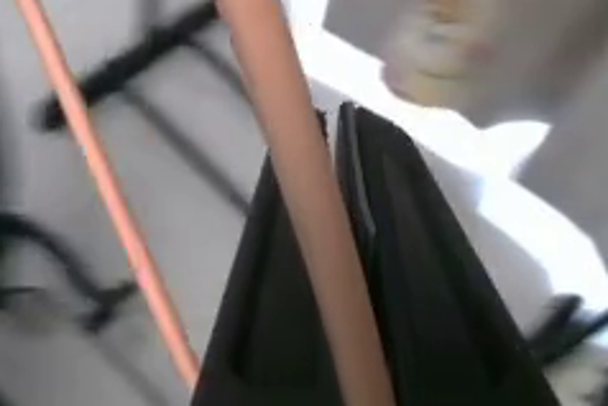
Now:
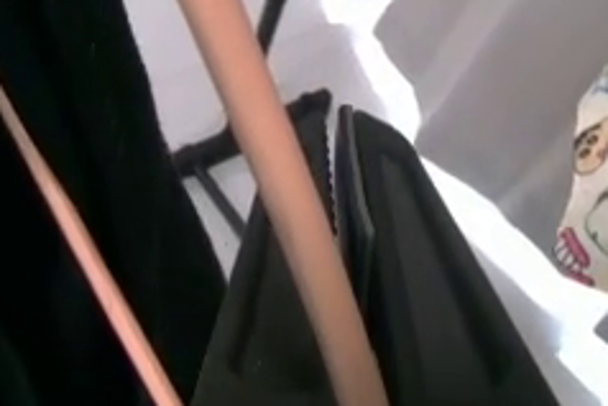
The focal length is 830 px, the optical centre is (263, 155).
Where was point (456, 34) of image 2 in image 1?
out of view
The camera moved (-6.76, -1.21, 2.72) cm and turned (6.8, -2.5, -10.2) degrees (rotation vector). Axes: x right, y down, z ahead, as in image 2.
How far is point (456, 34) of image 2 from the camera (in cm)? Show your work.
Match in image 1: out of view, so can't triangulate
Depth ≈ 139.2 cm
